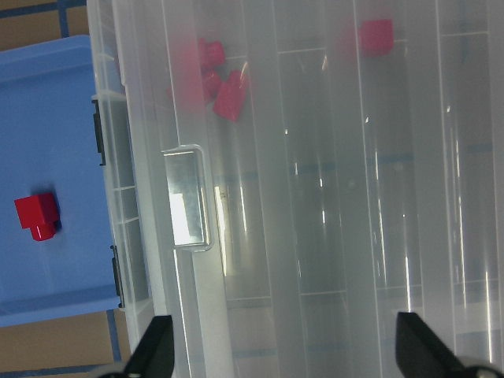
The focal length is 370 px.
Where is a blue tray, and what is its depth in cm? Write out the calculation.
Position in the image: (58, 277)
Edges: (29, 46), (59, 316)
Size in pixels = √((59 - 29)² + (316 - 46)²) = 272 px
Actual size ≈ 33.0 cm
Depth = focal length · actual size / size in pixels = 370 · 33.0 / 272 = 44.9 cm
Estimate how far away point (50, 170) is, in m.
0.47
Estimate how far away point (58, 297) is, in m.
0.48
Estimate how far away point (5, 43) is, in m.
0.45
